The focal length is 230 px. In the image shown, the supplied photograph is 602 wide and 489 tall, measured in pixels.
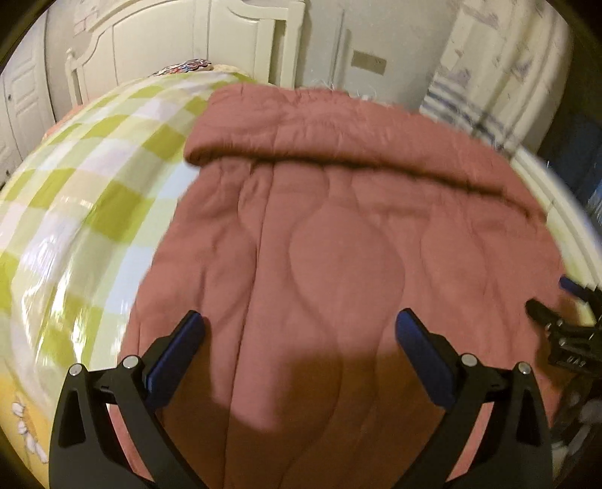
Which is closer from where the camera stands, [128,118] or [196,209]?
[196,209]

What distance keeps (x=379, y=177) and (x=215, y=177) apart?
5.73 inches

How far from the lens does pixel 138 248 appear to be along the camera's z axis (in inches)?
5.92

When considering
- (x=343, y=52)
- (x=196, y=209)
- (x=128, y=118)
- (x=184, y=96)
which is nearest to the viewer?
(x=196, y=209)

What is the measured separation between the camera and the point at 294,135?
183 mm

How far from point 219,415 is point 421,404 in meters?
0.105

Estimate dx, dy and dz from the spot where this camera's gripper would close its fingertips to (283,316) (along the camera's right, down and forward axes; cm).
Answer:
(-0.9, 0.0, -1.5)

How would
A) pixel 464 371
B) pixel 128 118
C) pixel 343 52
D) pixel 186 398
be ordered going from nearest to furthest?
pixel 464 371 → pixel 186 398 → pixel 128 118 → pixel 343 52

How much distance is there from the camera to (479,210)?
0.671 feet

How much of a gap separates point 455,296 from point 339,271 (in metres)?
0.087

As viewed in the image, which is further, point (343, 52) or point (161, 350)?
point (343, 52)

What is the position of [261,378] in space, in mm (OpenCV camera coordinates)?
(-18, 62, 97)

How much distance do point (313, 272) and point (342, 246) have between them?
0.095 feet

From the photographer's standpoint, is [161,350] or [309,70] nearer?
[161,350]

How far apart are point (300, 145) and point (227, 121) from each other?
7.3 centimetres

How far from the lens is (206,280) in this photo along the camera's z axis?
0.118 metres

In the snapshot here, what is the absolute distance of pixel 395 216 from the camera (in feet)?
0.567

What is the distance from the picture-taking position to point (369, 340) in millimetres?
114

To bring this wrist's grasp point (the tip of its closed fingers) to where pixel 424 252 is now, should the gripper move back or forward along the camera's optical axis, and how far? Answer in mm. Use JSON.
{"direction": "forward", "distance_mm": 24}

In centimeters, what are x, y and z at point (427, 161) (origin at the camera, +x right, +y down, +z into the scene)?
(12.7, -8.7, 19.5)

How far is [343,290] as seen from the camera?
0.423 feet

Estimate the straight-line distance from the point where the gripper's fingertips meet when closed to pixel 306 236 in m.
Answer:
0.047

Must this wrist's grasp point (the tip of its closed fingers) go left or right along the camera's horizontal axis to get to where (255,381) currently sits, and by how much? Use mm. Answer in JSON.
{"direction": "left", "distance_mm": 21}

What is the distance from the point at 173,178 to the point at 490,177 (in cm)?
36.9

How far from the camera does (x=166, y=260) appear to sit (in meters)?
0.122

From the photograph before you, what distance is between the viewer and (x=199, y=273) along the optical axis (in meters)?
0.119

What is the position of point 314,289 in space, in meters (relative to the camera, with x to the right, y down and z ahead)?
(0.008, 0.022, 0.127)
